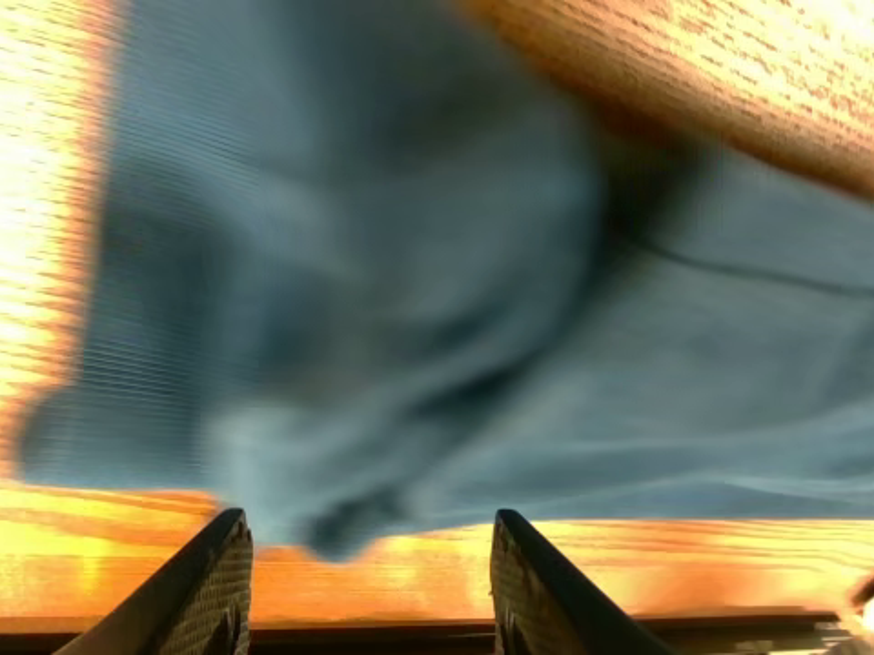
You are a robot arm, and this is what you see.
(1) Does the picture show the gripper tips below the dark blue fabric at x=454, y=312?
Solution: yes
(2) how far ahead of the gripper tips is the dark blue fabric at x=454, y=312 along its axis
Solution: 9.2 centimeters
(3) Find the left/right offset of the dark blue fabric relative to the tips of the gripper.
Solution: right by 2.4 centimeters
